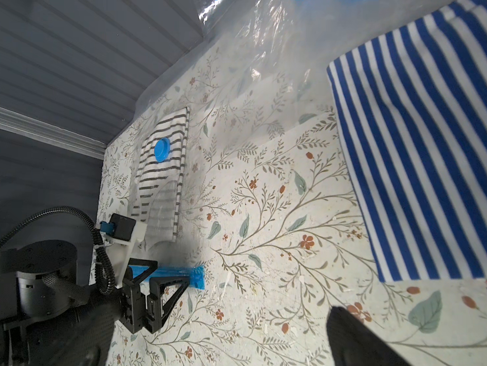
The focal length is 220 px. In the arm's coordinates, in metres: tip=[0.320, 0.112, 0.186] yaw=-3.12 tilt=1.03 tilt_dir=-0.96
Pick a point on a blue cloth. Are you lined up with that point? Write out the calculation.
Blue cloth: pixel (440, 89)
Where the gripper would land if it went straight down: (344, 295)
Error right in the image ≈ 0.098 m
Error up in the image ≈ 0.128 m
Image right, in the arm's axes = (cos(yaw), sin(yaw)) = (cos(-3.12), sin(-3.12)) = (-1.000, -0.022)
Image up, in the arm's axes = (-sin(yaw), cos(yaw)) = (0.022, -1.000)
Move = error right × image right + error up × image up = 0.098 × (-1.000, -0.022) + 0.128 × (0.022, -1.000) = (-0.095, -0.130) m
Target = tip + move = (0.320, 0.112) + (-0.095, -0.130) = (0.225, -0.018) m
Length of the move = √((-0.095)² + (-0.130)²) = 0.161 m
Lined up (within 0.02 m)? 0.161 ≥ 0.02, so no
